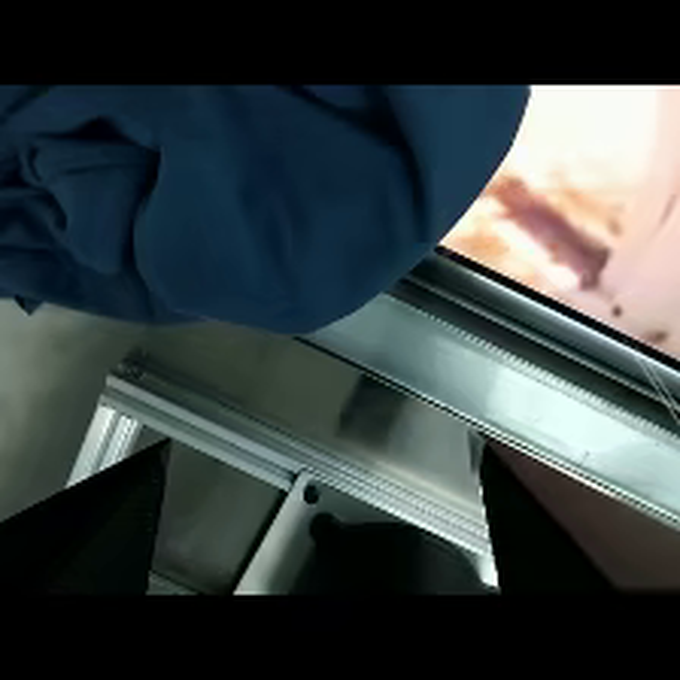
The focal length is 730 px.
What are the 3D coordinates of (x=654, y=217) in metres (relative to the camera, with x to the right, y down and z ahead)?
(0.164, -0.066, 0.355)

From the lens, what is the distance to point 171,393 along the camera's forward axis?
44.6cm

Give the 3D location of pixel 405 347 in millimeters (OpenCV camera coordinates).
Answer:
(49, -2, 404)

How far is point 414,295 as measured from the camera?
1.290 ft

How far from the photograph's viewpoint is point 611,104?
1.107 ft

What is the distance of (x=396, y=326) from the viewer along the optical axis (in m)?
0.400

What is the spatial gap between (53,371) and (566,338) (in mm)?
307

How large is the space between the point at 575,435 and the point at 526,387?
4.0cm

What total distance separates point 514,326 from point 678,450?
115 mm

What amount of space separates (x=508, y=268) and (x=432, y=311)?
0.045 m

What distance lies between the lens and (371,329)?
0.403 m

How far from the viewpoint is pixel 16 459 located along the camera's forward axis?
489 mm

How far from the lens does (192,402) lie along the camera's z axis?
1.462ft

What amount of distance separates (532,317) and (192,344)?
0.638ft

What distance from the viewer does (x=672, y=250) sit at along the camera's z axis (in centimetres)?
35.9

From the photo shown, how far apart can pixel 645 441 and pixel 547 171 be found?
0.159m

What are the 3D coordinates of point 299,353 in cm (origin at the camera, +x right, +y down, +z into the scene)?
(-1.1, 0.1, 42.4)

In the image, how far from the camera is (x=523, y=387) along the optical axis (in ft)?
1.311
